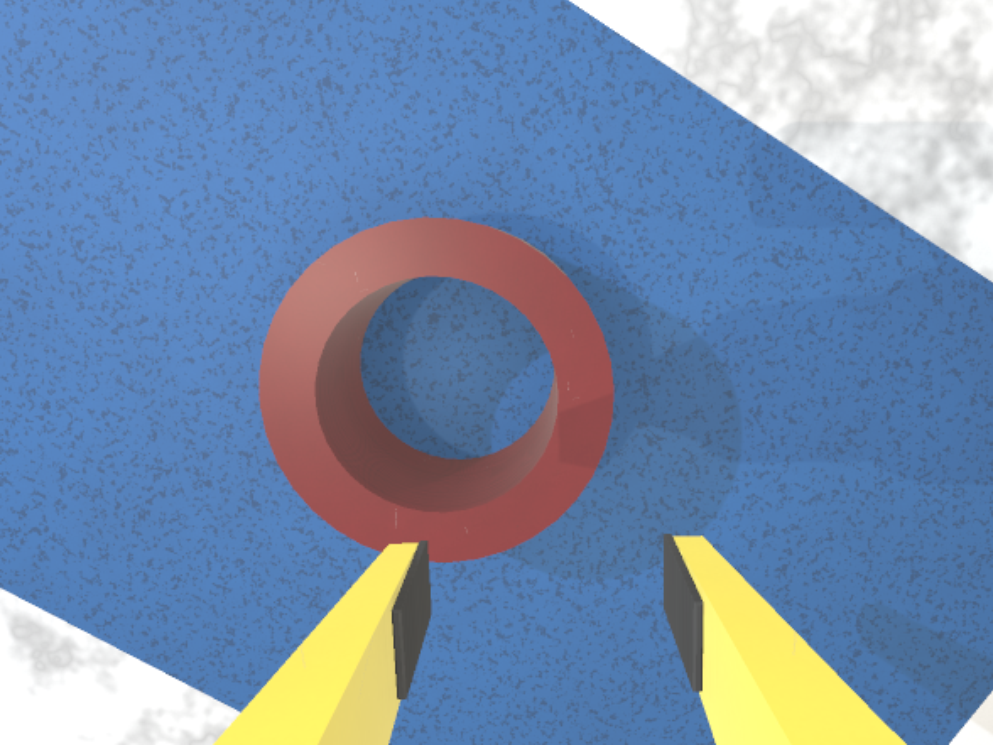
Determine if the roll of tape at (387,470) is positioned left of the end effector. yes
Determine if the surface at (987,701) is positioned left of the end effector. no
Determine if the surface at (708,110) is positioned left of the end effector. no
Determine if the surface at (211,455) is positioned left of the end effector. yes
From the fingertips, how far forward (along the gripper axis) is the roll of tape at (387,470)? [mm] 97 millimetres
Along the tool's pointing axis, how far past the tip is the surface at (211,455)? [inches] 5.0 inches
